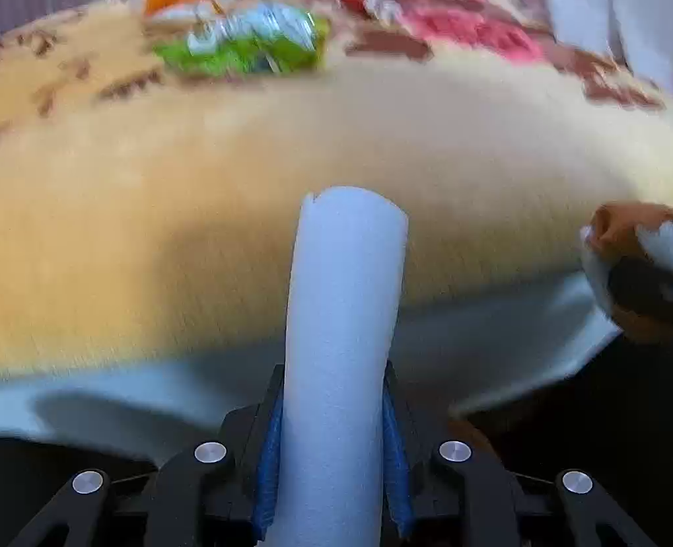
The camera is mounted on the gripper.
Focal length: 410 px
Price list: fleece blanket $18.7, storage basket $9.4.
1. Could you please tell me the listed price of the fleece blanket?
$18.7
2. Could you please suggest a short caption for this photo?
Gripper holding a white roll
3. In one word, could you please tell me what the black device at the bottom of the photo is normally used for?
Gripping
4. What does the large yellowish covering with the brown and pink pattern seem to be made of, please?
Soft, fuzzy fabric
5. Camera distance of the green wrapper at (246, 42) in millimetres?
Roughly 279 millimeters
